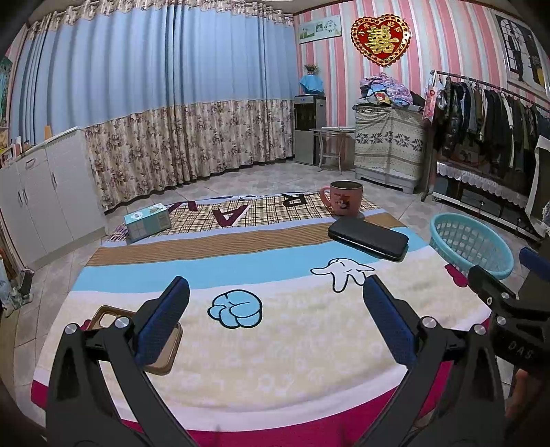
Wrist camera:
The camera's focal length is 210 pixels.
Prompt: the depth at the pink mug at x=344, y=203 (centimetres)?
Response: 45.2 cm.

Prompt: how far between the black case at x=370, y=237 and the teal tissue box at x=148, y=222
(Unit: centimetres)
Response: 46.5 cm.

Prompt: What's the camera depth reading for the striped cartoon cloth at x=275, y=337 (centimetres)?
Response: 21.4 cm.

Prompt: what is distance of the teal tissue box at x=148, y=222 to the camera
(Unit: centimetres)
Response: 41.9 cm.

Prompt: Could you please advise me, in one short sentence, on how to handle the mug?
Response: Please grip it gently and keep it upright in case there is something inside.

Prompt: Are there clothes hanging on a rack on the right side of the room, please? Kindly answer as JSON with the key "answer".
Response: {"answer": "yes"}

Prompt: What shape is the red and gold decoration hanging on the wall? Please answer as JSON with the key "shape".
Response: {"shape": "heart"}

